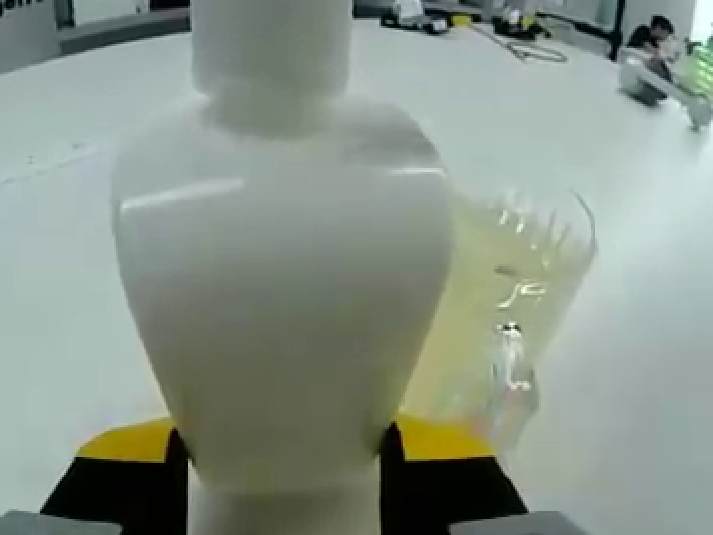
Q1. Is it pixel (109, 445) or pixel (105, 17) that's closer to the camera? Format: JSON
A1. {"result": "pixel (109, 445)"}

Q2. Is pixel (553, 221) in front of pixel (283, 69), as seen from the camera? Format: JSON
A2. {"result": false}

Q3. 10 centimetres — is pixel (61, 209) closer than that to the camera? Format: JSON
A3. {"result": false}

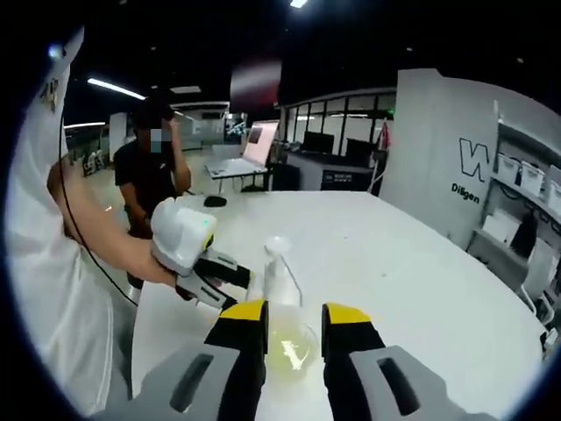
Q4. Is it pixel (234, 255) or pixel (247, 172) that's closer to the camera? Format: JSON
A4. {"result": "pixel (234, 255)"}

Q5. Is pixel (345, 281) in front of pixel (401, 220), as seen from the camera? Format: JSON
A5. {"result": true}

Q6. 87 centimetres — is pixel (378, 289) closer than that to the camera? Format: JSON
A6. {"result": true}

